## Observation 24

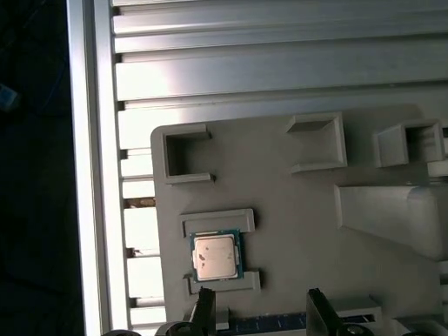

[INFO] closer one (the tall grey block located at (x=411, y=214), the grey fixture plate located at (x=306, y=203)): the tall grey block
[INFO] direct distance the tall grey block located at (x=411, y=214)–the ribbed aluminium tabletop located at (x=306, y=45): 186 mm
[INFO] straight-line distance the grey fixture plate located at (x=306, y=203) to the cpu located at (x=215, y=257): 82 mm
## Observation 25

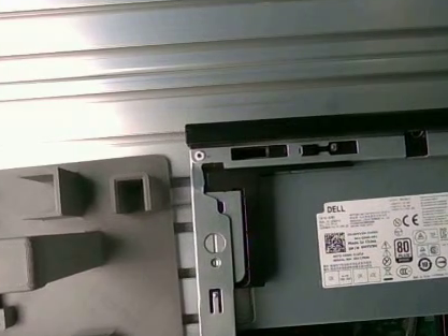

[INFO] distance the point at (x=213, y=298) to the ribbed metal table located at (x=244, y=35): 264 mm
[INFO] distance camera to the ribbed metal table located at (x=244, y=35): 387 mm
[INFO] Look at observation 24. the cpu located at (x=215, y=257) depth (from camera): 256 mm
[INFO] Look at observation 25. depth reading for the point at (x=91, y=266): 340 mm
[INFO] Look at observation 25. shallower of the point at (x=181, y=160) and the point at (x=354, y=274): the point at (x=354, y=274)
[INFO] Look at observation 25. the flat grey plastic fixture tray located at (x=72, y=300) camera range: 359 mm
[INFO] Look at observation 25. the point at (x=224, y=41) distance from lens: 388 mm
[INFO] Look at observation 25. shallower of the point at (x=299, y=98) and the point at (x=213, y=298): the point at (x=213, y=298)
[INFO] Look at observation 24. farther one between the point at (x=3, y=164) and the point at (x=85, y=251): the point at (x=3, y=164)
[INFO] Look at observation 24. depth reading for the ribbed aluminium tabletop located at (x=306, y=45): 283 mm
